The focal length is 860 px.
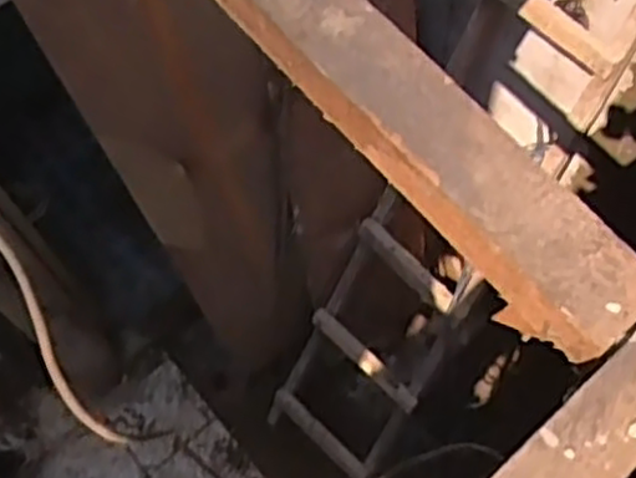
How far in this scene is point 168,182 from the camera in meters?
2.205

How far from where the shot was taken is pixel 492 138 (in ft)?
1.484

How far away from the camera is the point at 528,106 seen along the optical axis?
87.54 inches

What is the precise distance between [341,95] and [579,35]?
1.396 meters

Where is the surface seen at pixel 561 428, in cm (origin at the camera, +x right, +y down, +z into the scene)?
(10.6, 8.2, 37.5)

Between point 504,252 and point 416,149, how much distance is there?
0.072m

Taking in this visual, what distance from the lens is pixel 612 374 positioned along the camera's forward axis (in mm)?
386

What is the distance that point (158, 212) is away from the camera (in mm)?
2287

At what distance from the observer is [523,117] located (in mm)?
2296

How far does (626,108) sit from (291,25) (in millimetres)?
1647

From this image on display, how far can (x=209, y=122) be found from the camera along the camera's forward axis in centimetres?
211.5

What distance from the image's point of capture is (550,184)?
44.2 centimetres

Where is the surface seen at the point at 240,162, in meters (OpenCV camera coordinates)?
(-0.202, -0.208, 2.325)

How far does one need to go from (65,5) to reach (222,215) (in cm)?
87.4

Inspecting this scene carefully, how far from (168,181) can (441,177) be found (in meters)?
1.818

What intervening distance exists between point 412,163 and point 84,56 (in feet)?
4.941

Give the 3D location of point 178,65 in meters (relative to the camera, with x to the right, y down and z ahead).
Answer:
(-0.306, -0.388, 1.923)

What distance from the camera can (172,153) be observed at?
2.152 metres
